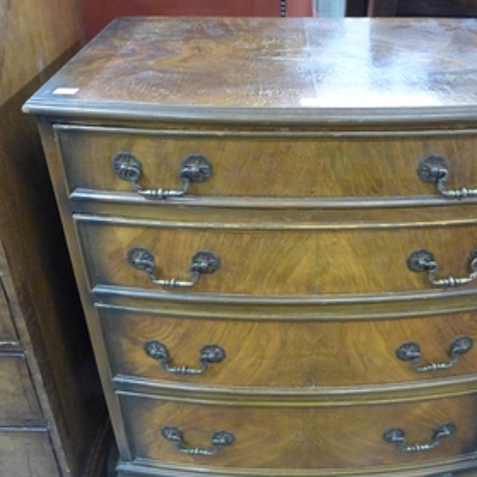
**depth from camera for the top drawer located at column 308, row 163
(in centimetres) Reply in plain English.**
Roughly 83.6 centimetres from the viewpoint.

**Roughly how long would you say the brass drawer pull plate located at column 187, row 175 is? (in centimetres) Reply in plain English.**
Best guess, 10.4 centimetres.

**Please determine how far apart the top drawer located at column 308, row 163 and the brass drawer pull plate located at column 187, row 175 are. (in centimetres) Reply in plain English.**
approx 13.3 centimetres

